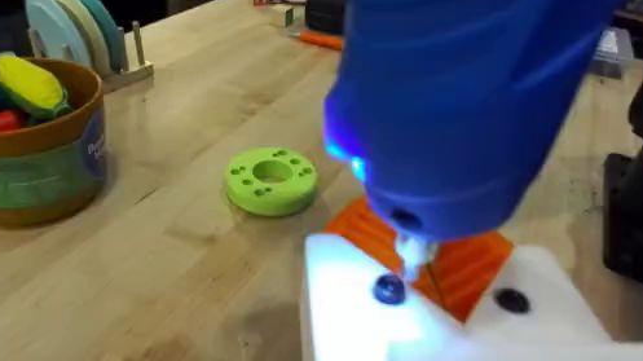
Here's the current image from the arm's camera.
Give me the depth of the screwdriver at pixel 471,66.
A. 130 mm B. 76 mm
B. 76 mm

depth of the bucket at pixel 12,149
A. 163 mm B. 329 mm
B. 329 mm

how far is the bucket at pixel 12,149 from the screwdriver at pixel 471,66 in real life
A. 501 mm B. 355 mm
B. 355 mm

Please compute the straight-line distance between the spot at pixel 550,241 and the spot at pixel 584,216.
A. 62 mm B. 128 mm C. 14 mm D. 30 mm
A. 62 mm

